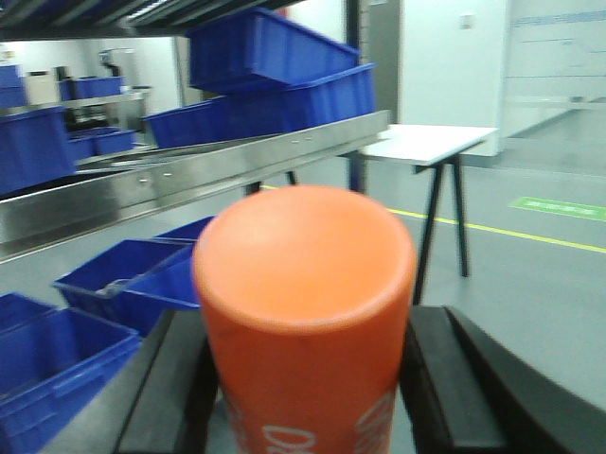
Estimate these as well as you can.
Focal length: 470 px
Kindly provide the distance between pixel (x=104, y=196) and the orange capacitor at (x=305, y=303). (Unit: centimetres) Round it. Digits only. 85
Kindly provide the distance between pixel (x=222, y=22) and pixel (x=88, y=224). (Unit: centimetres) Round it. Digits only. 69
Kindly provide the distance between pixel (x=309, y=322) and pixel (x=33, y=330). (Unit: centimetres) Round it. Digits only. 170
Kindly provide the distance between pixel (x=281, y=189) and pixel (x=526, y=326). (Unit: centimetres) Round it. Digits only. 244
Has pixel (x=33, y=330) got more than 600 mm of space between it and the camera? Yes.
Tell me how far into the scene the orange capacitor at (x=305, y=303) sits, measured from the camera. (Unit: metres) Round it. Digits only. 0.08
